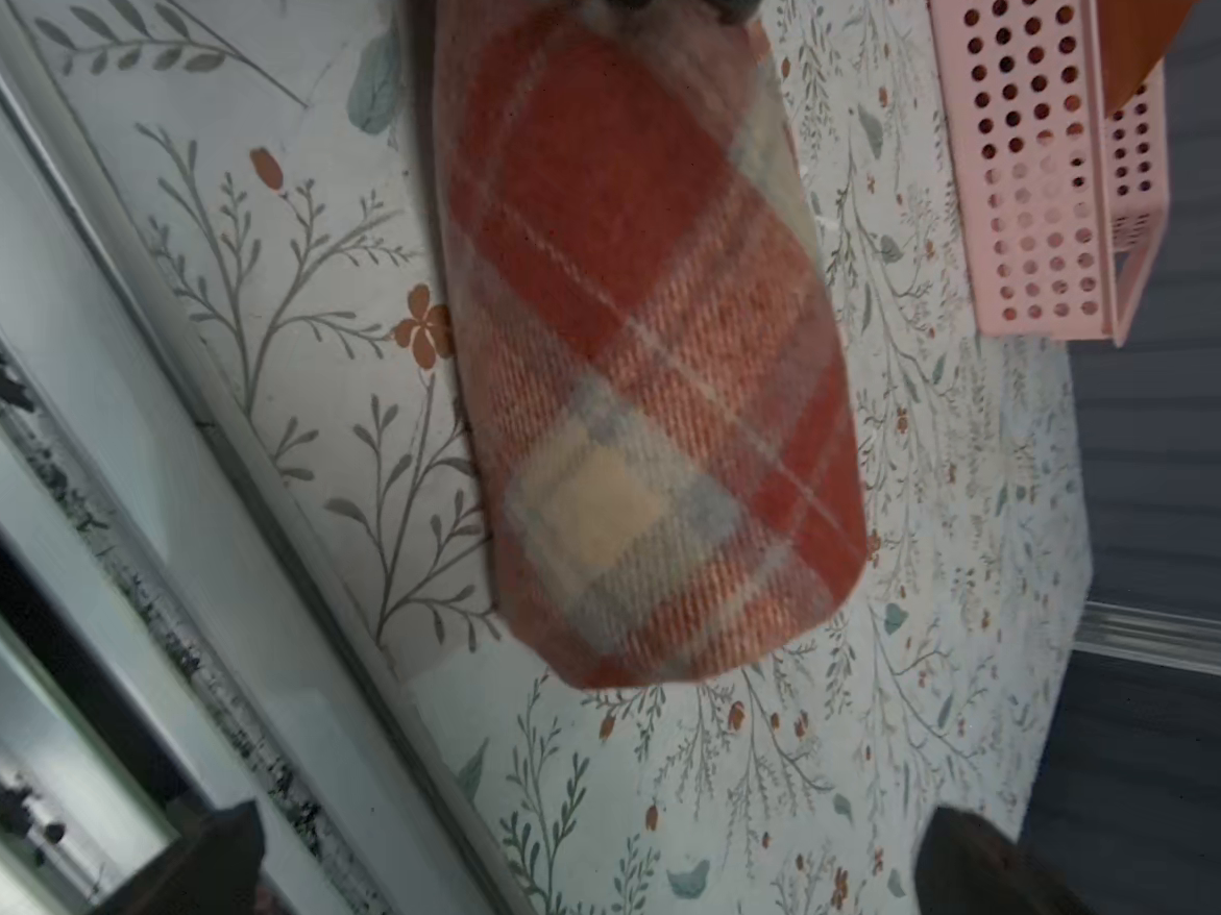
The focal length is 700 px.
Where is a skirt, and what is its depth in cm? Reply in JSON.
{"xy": [650, 324], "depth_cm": 14.3}
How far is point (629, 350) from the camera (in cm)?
14.4
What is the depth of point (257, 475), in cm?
15.6
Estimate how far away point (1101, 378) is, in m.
0.696
